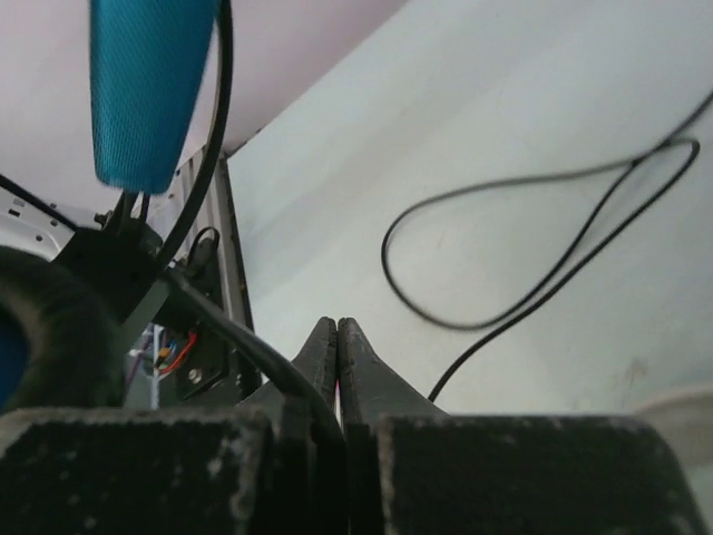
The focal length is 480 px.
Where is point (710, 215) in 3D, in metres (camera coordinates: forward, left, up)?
(0.290, -0.210, 0.031)

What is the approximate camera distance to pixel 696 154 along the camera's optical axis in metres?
0.311

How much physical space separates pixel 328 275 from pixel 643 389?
26.9cm

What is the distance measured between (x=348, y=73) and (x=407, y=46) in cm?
8.3

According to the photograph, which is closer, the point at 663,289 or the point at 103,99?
the point at 103,99

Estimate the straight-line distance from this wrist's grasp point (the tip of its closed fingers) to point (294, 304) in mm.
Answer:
319

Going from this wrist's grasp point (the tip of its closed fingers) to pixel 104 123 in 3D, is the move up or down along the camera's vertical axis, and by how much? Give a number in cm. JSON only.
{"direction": "up", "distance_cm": 7.1}

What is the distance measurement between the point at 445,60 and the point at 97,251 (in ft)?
1.384

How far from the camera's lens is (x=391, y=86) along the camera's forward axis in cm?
52.9

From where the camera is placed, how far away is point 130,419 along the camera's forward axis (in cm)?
3.4

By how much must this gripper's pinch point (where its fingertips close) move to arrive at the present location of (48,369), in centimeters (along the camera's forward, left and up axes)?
(-3.0, 7.3, -0.8)

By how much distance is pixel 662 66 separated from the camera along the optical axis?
1.153 ft

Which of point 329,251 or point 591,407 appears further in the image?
point 329,251

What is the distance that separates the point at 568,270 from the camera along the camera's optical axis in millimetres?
325

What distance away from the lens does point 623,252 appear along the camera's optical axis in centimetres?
31.0

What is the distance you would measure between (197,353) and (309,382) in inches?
17.56

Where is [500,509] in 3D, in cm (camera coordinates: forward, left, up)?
(3.0, -0.9, -1.5)

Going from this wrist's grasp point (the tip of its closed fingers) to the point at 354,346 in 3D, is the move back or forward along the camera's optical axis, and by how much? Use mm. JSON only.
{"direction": "back", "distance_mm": 37}

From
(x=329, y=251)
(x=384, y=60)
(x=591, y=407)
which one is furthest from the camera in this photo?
(x=384, y=60)

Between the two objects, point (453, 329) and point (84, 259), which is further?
point (453, 329)

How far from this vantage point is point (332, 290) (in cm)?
44.3

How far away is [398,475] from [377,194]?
0.443 metres

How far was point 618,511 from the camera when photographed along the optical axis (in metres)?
0.030

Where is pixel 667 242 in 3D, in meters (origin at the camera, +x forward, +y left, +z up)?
(0.297, -0.190, 0.015)

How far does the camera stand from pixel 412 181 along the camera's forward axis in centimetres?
44.6

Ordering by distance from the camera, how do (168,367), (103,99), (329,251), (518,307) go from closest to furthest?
(103,99), (518,307), (329,251), (168,367)

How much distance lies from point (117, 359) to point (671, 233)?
1.023ft
